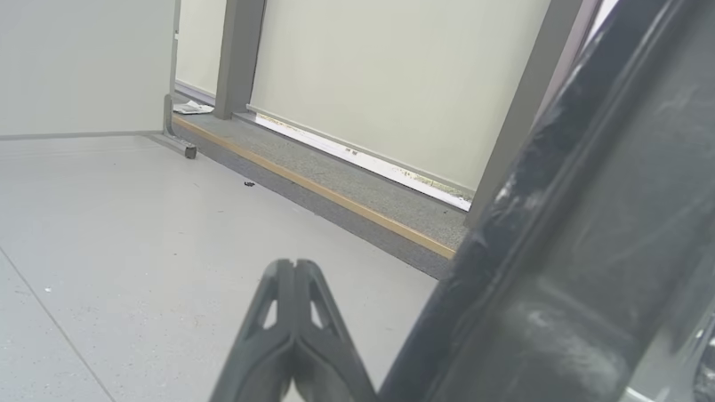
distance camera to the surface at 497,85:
138.8 cm
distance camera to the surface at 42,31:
127.8 cm
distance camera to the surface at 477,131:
145.4 cm
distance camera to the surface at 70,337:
74.6 cm
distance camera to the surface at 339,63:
170.9 cm
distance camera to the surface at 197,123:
185.4 cm
